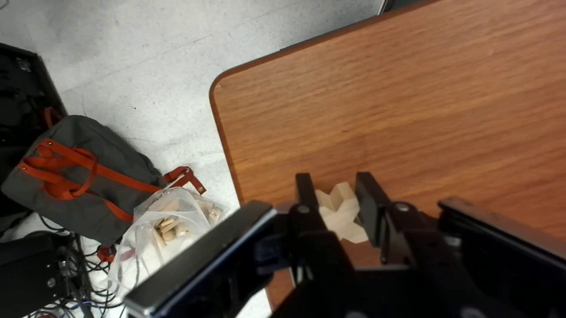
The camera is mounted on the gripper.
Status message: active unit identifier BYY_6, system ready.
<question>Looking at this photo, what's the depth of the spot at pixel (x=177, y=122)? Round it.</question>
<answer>It's roughly 98 cm from the lens.</answer>
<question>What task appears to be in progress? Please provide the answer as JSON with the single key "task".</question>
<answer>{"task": "The gripper appears to be picking up or putting down a pale, wood-coloured object."}</answer>
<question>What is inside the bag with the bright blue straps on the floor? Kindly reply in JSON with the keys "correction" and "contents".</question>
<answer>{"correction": "The straps of the bag are orange-red, not blue.", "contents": "not visible"}</answer>
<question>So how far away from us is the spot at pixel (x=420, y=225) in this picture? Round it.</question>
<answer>12 cm from the camera.</answer>
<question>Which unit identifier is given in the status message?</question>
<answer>BYY_6</answer>
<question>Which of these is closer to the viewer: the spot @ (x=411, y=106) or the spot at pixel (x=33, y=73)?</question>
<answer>The spot @ (x=411, y=106) is closer to the camera.</answer>
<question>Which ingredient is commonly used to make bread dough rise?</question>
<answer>Yeast</answer>
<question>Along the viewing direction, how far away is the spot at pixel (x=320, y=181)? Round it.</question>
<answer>I'd estimate 19 cm.</answer>
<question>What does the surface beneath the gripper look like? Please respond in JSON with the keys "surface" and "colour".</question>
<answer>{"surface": "tabletop with a wood-grain finish", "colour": "brown"}</answer>
